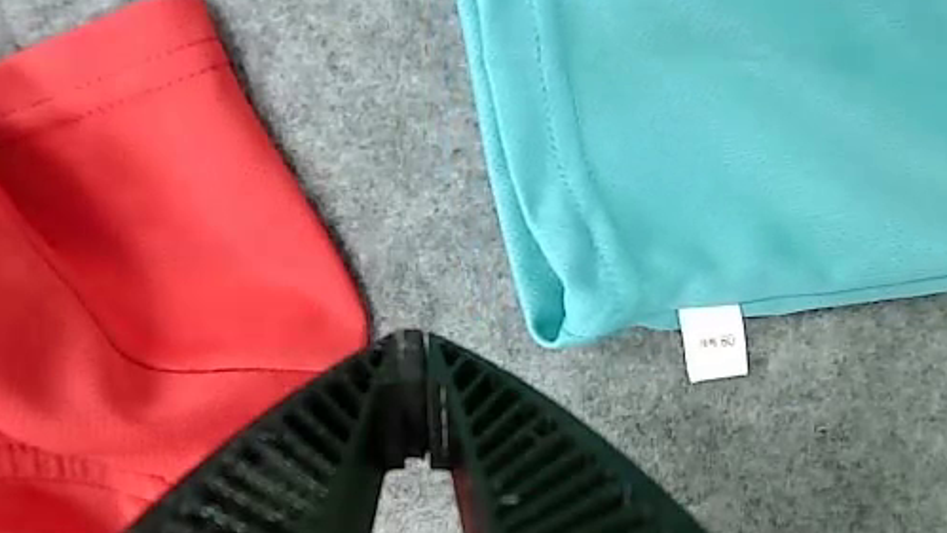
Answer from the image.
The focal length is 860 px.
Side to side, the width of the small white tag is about 1.5 centimetres.
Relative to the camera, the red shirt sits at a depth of 20.4 centimetres.
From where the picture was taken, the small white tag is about 21.2 centimetres away.
